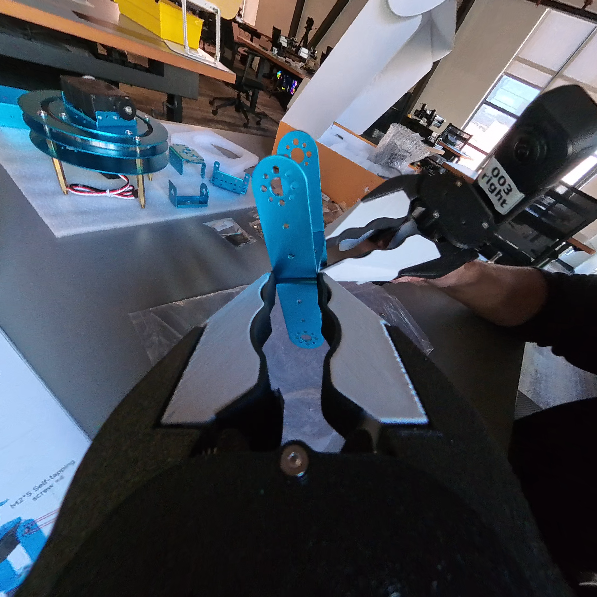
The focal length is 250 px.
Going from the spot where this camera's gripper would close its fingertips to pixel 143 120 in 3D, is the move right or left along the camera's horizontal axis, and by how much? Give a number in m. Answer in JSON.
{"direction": "left", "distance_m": 0.176}

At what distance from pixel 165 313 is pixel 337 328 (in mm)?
185

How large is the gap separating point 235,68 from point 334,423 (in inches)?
162.42

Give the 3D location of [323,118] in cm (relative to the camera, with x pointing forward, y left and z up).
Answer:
(46.7, -4.7, 33.7)

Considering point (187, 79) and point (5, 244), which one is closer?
point (5, 244)

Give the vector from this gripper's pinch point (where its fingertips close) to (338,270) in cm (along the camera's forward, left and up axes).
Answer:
(3.7, -3.0, 0.7)

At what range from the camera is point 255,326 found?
0.307 ft

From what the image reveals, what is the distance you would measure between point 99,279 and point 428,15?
805 mm

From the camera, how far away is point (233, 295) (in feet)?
0.869

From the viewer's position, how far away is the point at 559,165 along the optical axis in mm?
145

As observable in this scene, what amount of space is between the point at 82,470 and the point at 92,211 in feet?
0.989

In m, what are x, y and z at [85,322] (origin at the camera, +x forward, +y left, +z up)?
(0.193, 0.164, -0.019)

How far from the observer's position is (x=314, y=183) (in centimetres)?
15.8

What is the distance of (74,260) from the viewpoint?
0.225 m

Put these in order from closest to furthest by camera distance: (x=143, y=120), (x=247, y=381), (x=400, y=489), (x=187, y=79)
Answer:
(x=400, y=489), (x=247, y=381), (x=143, y=120), (x=187, y=79)

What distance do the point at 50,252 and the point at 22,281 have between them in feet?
0.124

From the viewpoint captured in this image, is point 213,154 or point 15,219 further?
point 213,154

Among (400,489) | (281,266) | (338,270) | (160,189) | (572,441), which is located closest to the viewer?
(400,489)

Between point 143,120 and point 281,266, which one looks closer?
point 281,266

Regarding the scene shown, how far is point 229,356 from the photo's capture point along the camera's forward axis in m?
0.081

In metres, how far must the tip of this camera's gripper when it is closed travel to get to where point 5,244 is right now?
0.255

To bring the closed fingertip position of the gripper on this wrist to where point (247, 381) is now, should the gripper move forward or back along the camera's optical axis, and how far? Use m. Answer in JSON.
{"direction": "back", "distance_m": 0.080}

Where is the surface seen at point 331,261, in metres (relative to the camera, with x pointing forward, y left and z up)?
(0.385, -0.051, 0.058)

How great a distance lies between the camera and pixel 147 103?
93.50 inches

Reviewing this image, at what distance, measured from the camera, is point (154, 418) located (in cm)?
6.3

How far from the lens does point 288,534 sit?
0.042 m

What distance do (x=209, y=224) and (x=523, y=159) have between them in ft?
1.028
